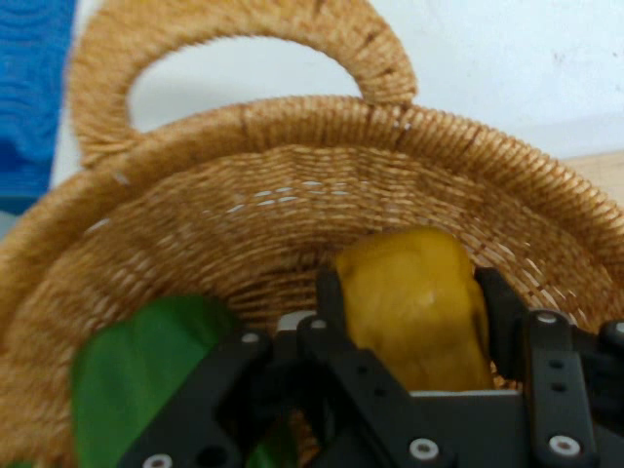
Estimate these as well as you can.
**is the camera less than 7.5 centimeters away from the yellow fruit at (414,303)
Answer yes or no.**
no

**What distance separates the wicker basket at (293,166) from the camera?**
~22 centimeters

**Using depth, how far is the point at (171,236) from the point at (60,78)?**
~17 centimeters

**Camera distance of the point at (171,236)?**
~24 centimeters

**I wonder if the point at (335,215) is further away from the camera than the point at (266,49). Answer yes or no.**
no

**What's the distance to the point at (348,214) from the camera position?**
~24 centimeters

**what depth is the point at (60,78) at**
~34 centimeters

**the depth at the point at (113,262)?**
~23 centimeters

